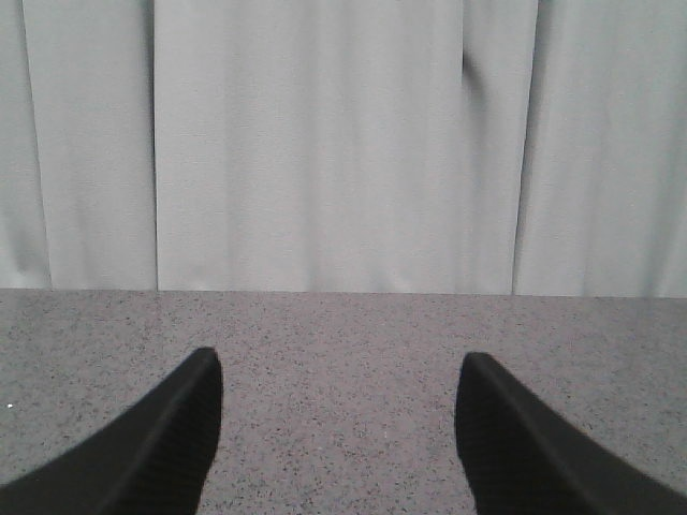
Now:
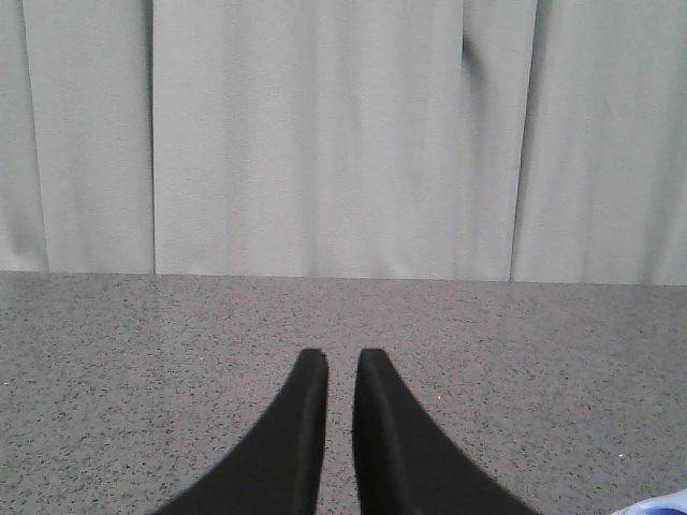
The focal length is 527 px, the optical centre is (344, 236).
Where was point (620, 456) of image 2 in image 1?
hidden
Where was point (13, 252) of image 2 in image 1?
[16, 269]
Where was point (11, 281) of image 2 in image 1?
[14, 299]
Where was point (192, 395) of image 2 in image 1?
hidden
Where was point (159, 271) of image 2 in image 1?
[161, 288]
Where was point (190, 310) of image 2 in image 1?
[192, 328]
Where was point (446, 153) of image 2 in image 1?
[446, 168]
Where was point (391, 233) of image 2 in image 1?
[392, 247]
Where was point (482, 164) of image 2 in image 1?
[483, 179]
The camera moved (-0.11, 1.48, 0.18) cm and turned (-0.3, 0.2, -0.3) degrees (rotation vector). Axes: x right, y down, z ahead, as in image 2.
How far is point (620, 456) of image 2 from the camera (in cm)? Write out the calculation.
Same point in image 1: hidden, so can't triangulate
Depth by eye ≈ 36.9 cm
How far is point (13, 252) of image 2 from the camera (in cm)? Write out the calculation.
Same point in image 1: (16, 269)
Lens distortion: small
With the camera's turn undone = (16, 269) rotated by (0.3, -0.2, 0.3) degrees = (13, 265)
Shift in y = 265 − 252 = 13 px
Pixels from centre = 265 − 236 = 29 px
Depth = (focal length × move down − pixels from centre × move ahead) ÷ shift = (527 × 1.48 − 29 × 0.18) ÷ 13 = (779.96 − 5.22) ÷ 13 = 774.74 ÷ 13 = 59.6 cm
